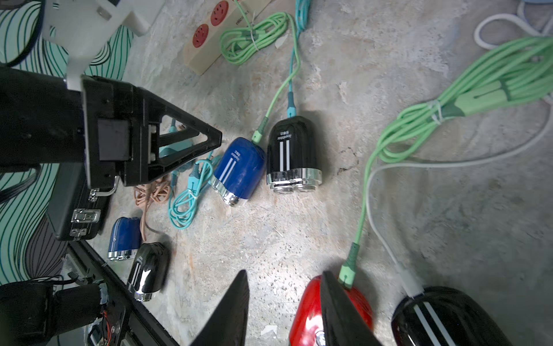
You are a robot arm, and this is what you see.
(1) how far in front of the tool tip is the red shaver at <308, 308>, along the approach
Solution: 3.0cm.
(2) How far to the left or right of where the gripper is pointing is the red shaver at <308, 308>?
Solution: Right by 2.0cm.
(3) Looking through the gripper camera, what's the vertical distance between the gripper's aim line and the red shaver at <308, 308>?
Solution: Down by 7.2cm.
